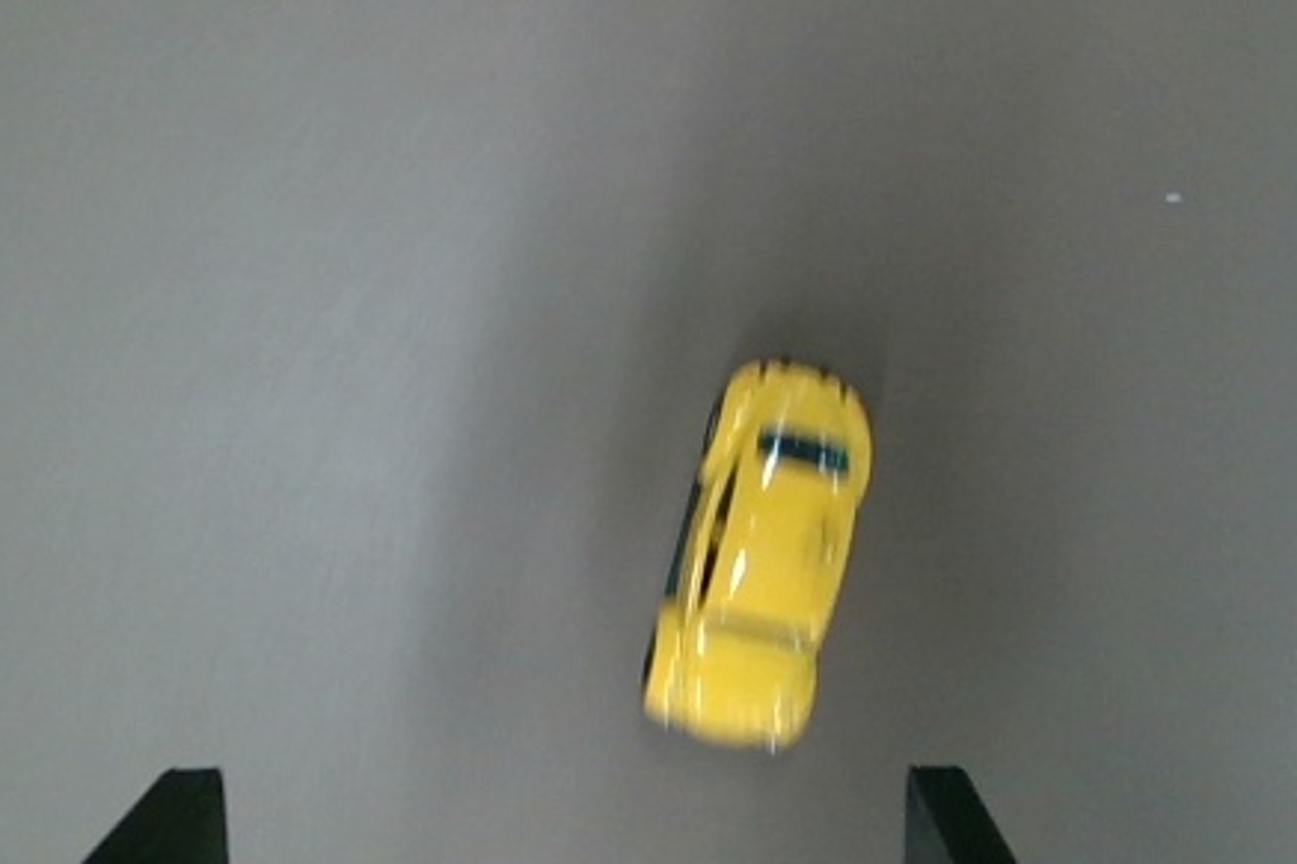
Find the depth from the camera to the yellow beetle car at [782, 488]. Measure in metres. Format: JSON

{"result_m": 0.287}

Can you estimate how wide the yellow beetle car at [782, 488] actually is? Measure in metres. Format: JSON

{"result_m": 0.043}

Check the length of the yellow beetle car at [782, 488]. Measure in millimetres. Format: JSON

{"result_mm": 100}

